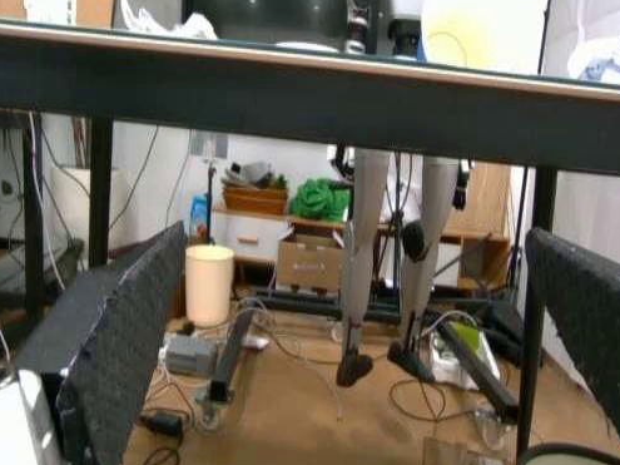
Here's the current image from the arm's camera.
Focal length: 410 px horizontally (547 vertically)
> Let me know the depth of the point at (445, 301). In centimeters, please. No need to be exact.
213 centimeters
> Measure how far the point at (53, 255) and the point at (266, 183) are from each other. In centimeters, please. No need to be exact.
119 centimeters
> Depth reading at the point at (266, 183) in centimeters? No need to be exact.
246 centimeters
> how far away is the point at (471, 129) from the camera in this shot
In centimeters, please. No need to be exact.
31 centimeters
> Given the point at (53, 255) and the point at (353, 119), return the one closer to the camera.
the point at (353, 119)
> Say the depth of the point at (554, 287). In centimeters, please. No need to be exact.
11 centimeters
